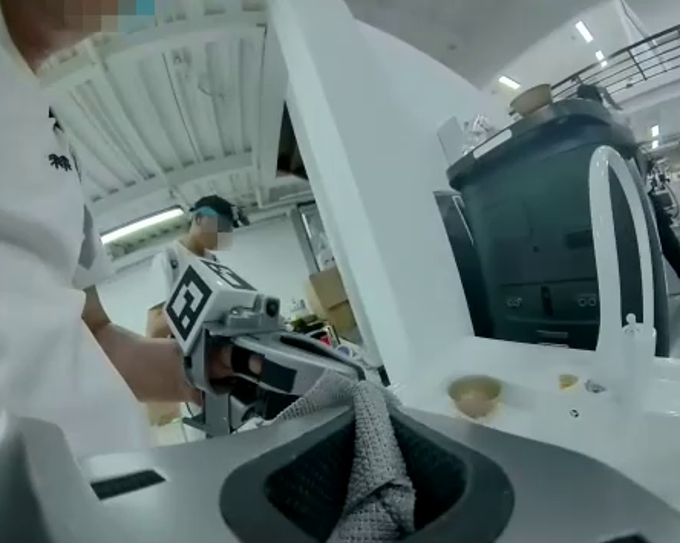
Give me the range from the camera to pixel (345, 323). (Unit: cm)
Roughly 164 cm.

What is the depth value of pixel (273, 165)? (Unit: cm)
About 274 cm from the camera.

Compare the depth of pixel (163, 234) and pixel (394, 471); which is closer to the camera?
Closer: pixel (394, 471)

Please compare pixel (441, 210) and pixel (236, 126) and say which is nearer to the camera.
It's pixel (441, 210).

How far does the camera sit from pixel (264, 170)? (Unit: cm)
278 cm.

